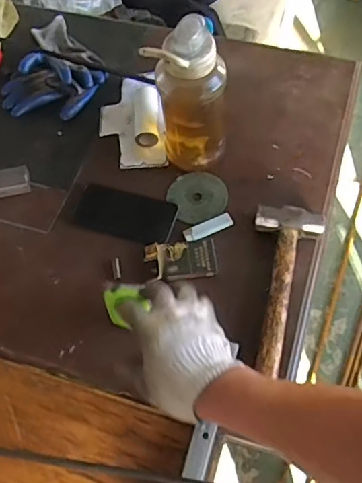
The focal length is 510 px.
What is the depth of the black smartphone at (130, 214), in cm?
79.9
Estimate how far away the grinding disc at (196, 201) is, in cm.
80.5
